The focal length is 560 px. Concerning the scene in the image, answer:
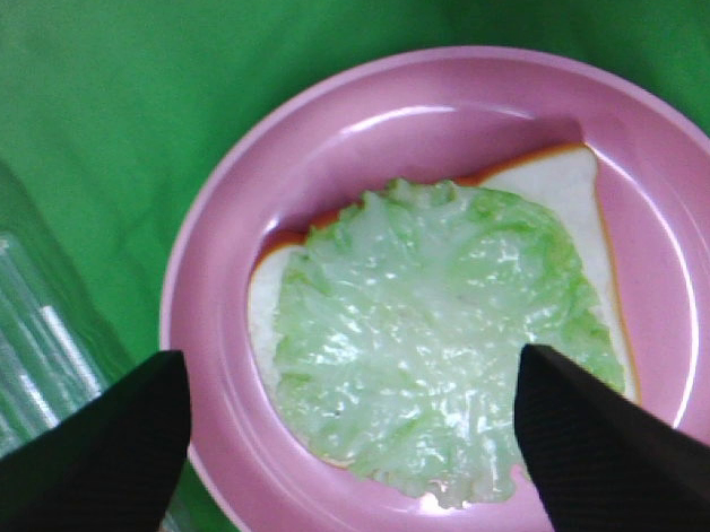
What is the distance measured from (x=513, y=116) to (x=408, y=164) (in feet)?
0.123

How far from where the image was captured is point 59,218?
0.741 feet

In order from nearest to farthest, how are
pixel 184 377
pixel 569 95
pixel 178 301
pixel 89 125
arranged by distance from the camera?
pixel 184 377 < pixel 569 95 < pixel 178 301 < pixel 89 125

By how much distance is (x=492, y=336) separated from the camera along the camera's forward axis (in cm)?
18.7

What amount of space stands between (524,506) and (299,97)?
18.0 cm

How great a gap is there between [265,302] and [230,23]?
103 mm

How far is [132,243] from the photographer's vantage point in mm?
225

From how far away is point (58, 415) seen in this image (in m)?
0.247

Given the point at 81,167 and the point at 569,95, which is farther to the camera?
the point at 81,167

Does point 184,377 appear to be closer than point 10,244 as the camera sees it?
Yes

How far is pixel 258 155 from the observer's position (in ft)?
0.590

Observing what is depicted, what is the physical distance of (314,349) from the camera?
7.80 inches

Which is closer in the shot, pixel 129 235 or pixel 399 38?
pixel 399 38

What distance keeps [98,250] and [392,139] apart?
0.128 metres

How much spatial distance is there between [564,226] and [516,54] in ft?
0.186

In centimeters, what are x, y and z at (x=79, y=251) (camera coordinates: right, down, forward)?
(-11.2, -0.6, 22.8)

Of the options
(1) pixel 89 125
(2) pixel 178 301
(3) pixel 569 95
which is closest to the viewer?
(3) pixel 569 95

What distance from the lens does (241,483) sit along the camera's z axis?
21.8 centimetres

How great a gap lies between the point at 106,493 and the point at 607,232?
0.165 m

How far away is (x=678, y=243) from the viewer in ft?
0.623

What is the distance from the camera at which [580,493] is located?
0.096 metres

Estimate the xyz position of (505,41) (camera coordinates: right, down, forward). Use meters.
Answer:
(0.053, -0.079, 0.194)

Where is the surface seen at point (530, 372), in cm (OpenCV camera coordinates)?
(3.5, 2.1, 11.3)
